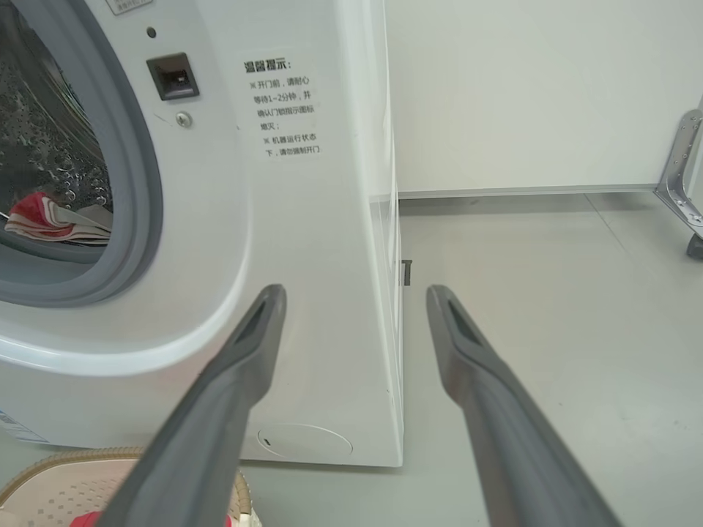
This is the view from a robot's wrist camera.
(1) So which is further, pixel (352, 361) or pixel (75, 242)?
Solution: pixel (75, 242)
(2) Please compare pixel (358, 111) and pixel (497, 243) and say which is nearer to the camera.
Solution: pixel (358, 111)
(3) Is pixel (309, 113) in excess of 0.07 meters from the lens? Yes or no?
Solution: yes
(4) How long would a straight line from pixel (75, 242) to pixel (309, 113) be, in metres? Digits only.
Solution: 0.32
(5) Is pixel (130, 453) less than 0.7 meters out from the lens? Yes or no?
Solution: yes
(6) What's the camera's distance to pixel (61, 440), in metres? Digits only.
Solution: 0.46
